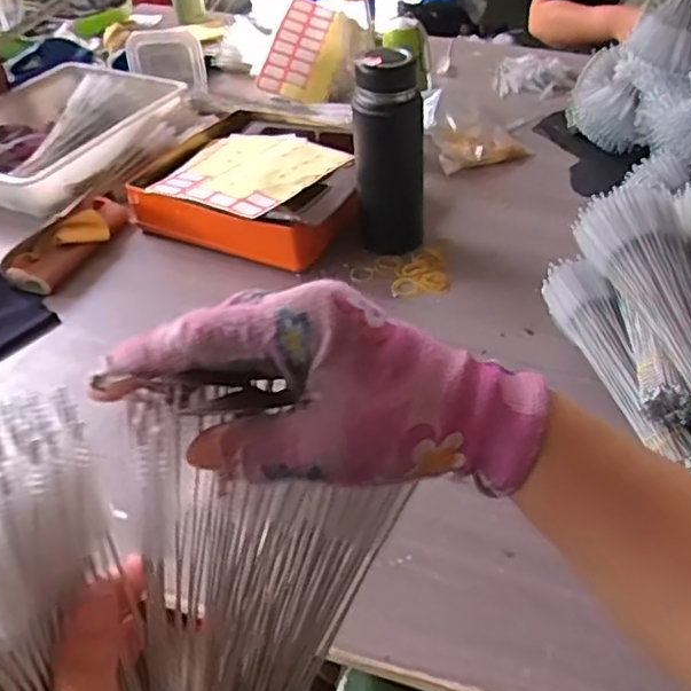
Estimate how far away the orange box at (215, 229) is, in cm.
90.4
